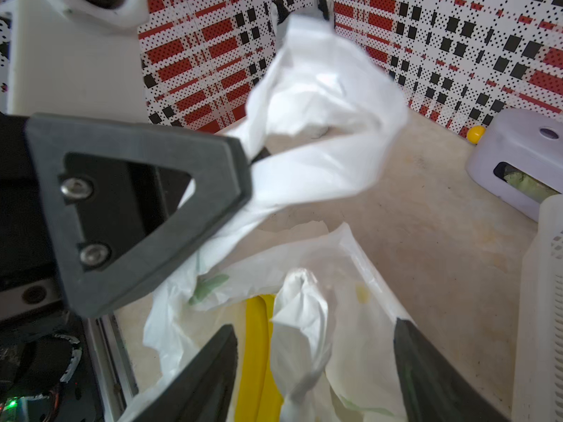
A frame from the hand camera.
range to the raised handle at (324, 102) from gripper tips:
8.4 centimeters
